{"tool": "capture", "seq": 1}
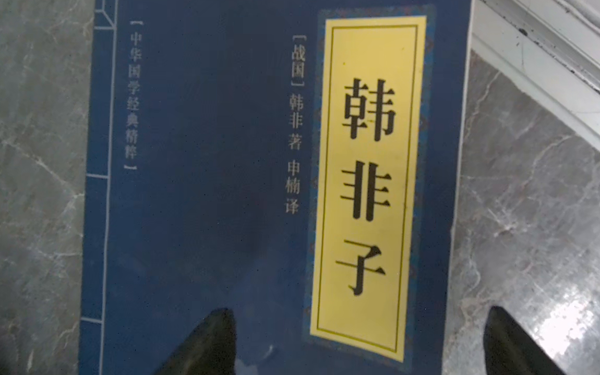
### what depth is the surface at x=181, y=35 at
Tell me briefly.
Looks like 12.2 centimeters.

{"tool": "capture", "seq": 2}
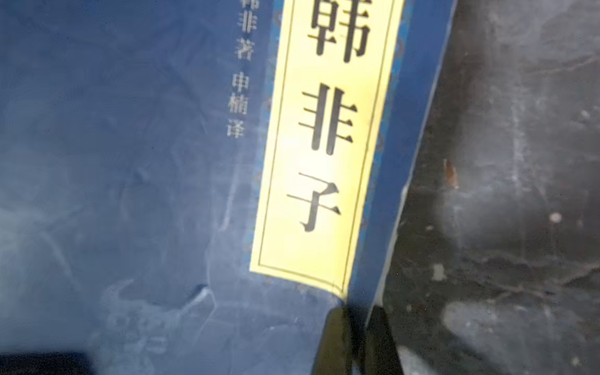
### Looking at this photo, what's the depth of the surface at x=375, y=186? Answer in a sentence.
It's roughly 8.8 centimeters from the lens.

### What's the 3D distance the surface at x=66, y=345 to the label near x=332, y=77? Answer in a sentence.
My estimate is 11.5 centimeters.

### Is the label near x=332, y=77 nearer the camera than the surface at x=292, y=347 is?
yes

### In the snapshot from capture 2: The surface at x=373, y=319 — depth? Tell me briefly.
Close to 9.5 centimeters.

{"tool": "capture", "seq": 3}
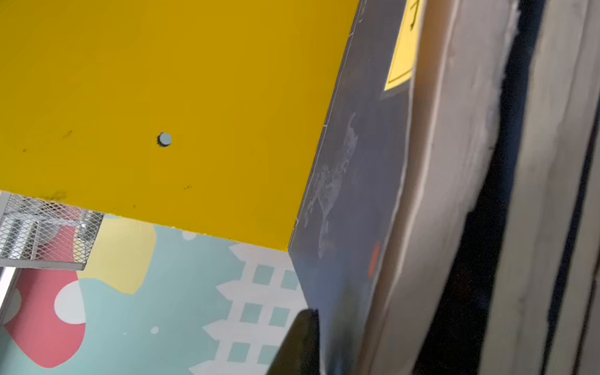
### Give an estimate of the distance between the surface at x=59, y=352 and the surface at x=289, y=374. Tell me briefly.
About 60.9 centimeters, straight-line.

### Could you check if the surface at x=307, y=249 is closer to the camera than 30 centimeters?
yes

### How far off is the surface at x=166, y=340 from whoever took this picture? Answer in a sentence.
The depth is 61.0 centimeters.

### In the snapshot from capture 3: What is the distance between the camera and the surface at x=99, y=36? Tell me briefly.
Around 16.1 centimeters.

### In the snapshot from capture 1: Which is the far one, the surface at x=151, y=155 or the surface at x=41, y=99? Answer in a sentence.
The surface at x=41, y=99 is further away.

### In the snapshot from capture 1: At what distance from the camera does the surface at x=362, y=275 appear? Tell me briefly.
10.7 centimeters, roughly.

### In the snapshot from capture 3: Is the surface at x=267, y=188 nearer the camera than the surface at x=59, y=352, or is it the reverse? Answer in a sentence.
The surface at x=267, y=188 is nearer.

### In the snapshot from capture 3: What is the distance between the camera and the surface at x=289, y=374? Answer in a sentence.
I'd estimate 8.2 centimeters.

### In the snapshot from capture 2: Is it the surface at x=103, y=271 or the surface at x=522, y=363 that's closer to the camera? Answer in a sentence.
The surface at x=522, y=363 is nearer.

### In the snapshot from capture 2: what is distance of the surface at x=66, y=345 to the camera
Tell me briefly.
12.9 centimeters from the camera.

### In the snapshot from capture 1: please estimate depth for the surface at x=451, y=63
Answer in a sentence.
It's 8.3 centimeters away.

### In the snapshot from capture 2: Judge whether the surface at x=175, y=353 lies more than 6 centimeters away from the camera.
yes

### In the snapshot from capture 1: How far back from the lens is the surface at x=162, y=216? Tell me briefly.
Approximately 13.4 centimeters.

